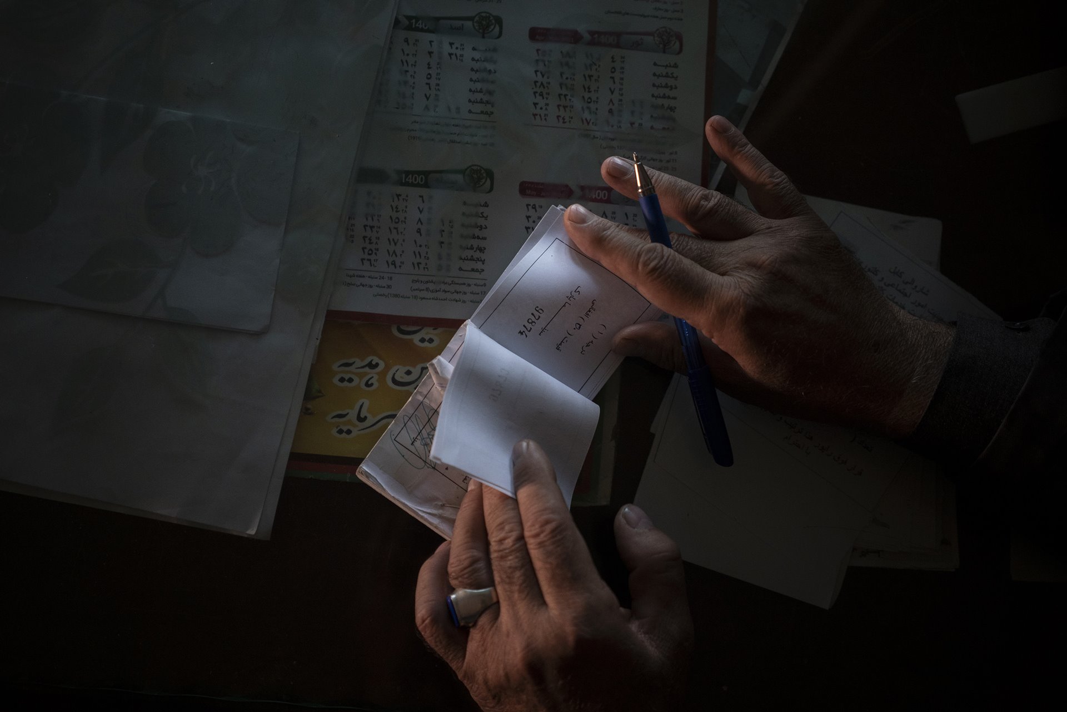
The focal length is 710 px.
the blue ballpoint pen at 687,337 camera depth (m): 0.312
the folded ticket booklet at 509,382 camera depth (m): 0.293
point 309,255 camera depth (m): 0.332
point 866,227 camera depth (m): 0.348
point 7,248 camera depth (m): 0.323
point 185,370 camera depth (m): 0.324
